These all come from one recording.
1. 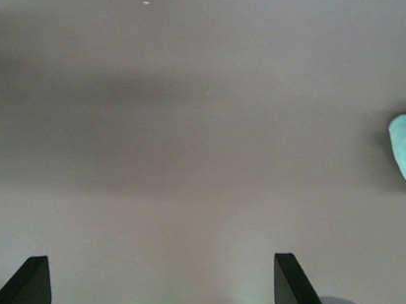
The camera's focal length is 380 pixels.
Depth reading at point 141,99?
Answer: 50.5 centimetres.
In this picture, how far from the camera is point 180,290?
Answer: 66.6 centimetres.
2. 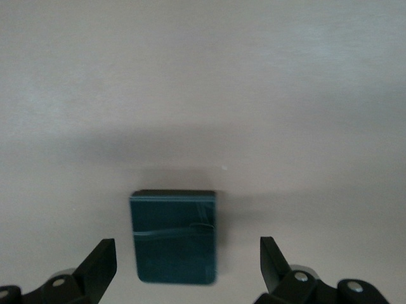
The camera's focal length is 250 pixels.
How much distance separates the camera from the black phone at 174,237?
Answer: 20.2 centimetres.
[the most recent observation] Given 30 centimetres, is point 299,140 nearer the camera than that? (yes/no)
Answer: Yes.
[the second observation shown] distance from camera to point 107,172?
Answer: 21.3 centimetres.
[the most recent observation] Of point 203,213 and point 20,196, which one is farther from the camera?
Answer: Point 20,196.
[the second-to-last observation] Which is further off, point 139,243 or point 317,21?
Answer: Point 139,243.
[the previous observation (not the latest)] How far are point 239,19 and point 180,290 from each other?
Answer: 45.8 centimetres.
